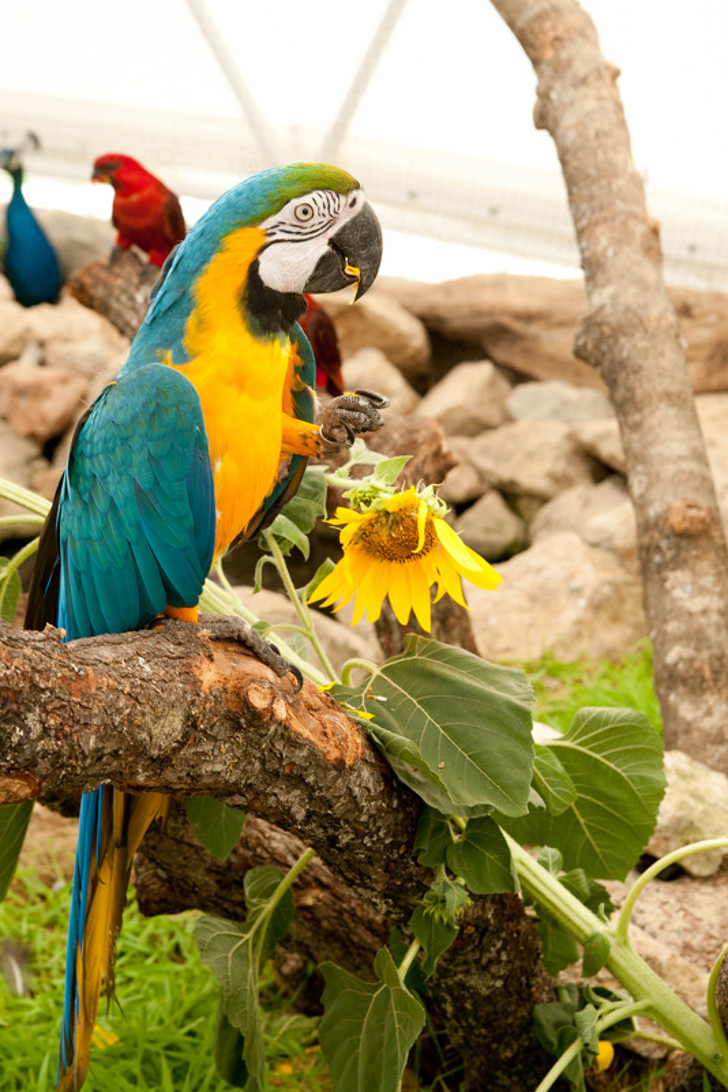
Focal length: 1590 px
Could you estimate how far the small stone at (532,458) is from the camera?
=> 2893 millimeters
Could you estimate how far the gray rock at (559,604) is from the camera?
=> 2351 millimeters
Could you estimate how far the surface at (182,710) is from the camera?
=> 925 millimeters
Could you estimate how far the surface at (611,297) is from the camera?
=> 1819 millimeters
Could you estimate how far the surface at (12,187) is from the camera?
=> 3149 millimeters
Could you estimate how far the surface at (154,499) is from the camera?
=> 1067 millimeters
